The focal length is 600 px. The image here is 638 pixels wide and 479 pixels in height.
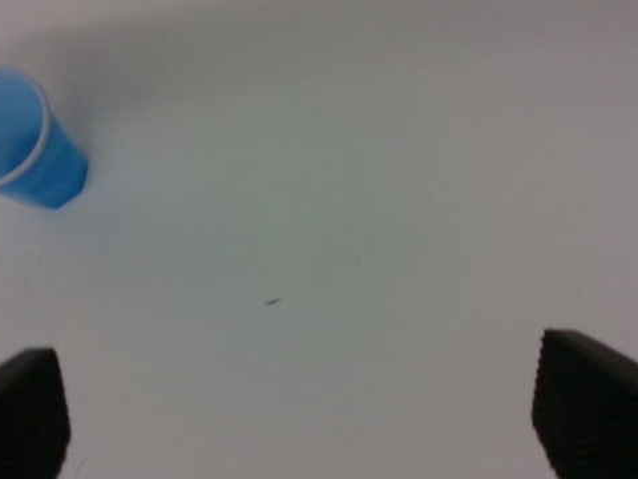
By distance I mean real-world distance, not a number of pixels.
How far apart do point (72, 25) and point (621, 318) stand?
0.39 meters

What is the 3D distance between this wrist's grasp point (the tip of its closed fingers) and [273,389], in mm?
229

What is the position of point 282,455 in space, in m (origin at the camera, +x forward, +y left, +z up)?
(0.332, 0.020, -0.120)

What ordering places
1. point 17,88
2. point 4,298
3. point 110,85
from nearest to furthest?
point 17,88 < point 4,298 < point 110,85

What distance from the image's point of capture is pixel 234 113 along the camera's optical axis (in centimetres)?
38.2

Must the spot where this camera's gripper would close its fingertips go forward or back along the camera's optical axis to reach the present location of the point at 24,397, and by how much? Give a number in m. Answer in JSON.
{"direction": "back", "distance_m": 0.019}

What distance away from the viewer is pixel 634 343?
0.34m

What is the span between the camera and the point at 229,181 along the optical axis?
37.0 centimetres

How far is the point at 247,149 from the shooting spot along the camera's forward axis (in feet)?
1.23

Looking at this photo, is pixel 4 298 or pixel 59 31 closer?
pixel 4 298

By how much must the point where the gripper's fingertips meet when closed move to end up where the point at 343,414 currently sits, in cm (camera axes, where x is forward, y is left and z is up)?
(21.7, -1.6, -6.5)

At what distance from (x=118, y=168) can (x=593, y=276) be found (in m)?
0.29

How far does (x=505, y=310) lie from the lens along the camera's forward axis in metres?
0.35

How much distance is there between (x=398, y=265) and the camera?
355mm

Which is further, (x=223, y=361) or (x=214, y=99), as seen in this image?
(x=214, y=99)

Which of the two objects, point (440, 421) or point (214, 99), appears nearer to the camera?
point (440, 421)

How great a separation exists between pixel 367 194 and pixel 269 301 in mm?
87

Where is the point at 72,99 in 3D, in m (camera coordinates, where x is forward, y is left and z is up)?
(0.390, 0.164, 0.093)

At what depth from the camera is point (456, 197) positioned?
36.3 cm

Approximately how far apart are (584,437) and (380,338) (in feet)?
0.79

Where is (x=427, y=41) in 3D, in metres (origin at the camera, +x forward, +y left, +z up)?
(0.388, -0.068, 0.125)

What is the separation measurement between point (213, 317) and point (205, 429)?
0.06 meters

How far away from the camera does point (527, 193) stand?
14.25 inches

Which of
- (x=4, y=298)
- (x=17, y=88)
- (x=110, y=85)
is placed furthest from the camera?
(x=110, y=85)

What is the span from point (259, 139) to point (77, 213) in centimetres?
12.4

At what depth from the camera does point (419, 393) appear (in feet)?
1.11

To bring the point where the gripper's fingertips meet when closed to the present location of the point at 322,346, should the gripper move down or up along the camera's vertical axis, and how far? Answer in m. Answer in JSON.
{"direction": "down", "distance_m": 0.029}
